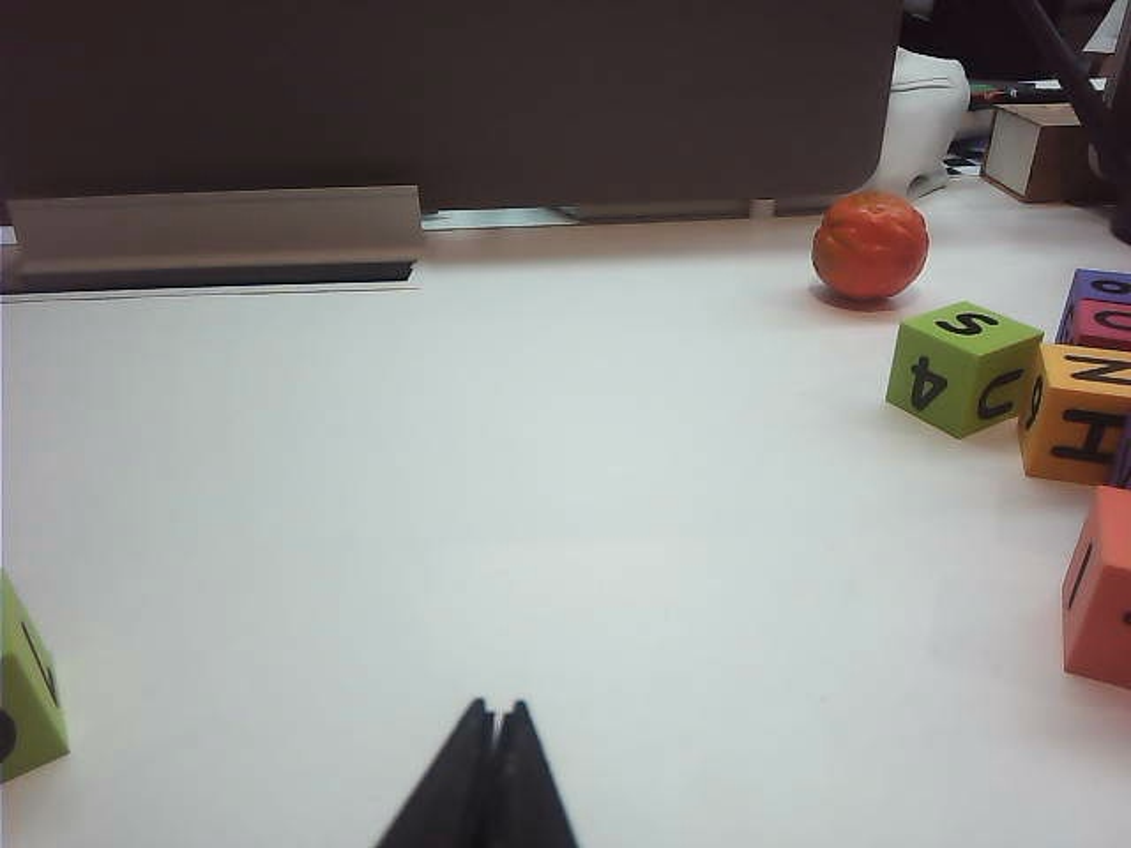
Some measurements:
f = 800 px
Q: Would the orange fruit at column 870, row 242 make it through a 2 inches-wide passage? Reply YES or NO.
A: NO
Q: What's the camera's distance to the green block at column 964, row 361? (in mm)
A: Roughly 413 millimeters.
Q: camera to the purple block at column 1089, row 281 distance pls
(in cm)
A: Its depth is about 48.4 centimeters.
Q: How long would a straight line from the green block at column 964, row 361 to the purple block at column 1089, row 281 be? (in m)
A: 0.140 meters
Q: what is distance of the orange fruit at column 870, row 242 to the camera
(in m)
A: Around 0.548 meters.
